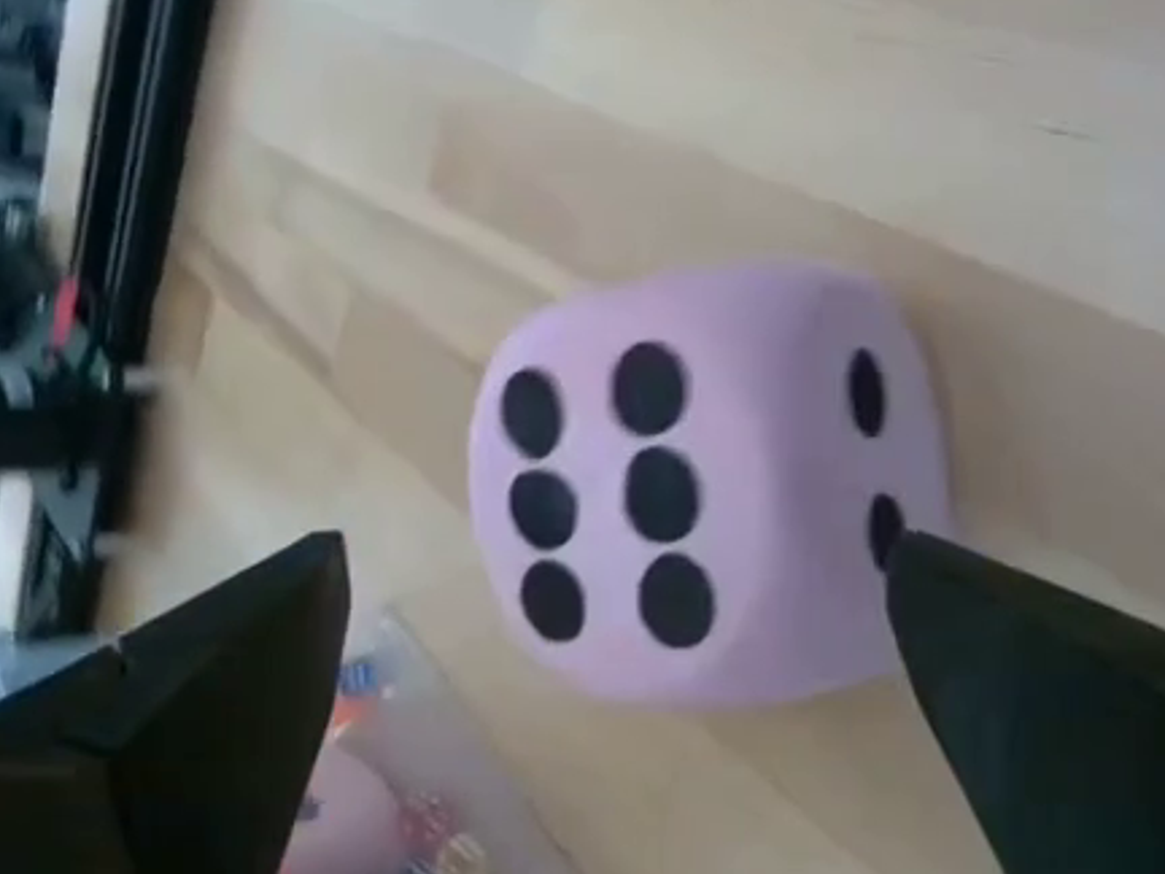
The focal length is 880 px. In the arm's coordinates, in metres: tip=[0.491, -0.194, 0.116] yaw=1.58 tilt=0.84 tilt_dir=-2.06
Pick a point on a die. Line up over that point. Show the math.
Die: pixel (707, 449)
Where the gripper would land: (832, 533)
Gap right in the image ≈ -0.017 m
Gap up in the image ≈ 0.014 m
Image right, in the arm's axes = (cos(yaw), sin(yaw)) = (cos(1.58), sin(1.58)) = (-0.009, 1.000)
Image up, in the arm's axes = (-sin(yaw), cos(yaw)) = (-1.000, -0.009)
Move = gap right × image right + gap up × image up = -0.017 × (-0.009, 1.000) + 0.014 × (-1.000, -0.009) = (-0.014, -0.017) m
New position = tip + move = (0.491, -0.194) + (-0.014, -0.017) = (0.477, -0.211) m
Distance to move = √((-0.014)² + (-0.017)²) = 0.022 m
Lined up before moving (within 0.02 m)? 0.022 ≥ 0.02, so no
